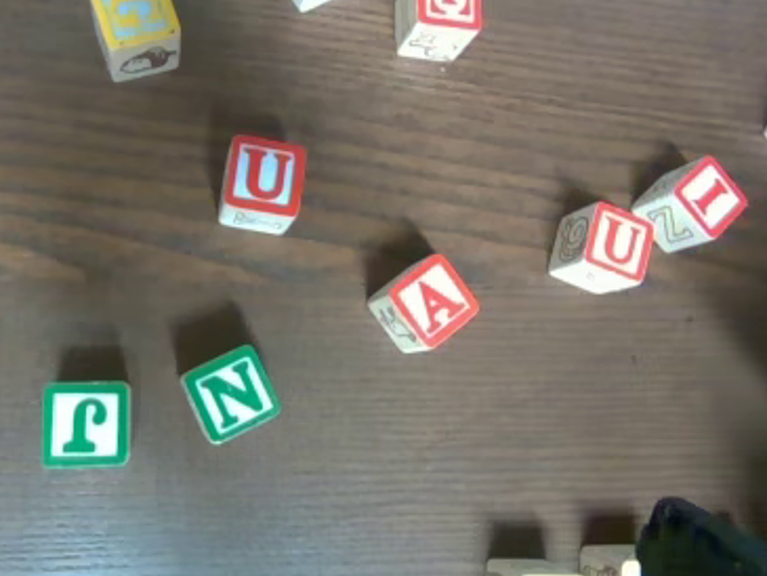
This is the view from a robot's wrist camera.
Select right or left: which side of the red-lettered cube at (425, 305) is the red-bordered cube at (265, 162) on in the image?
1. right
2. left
2.
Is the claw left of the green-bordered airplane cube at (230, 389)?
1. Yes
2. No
2.
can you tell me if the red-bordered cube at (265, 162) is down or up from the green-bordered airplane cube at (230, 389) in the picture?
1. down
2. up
2.
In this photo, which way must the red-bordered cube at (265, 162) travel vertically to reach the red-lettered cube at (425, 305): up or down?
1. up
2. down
2.
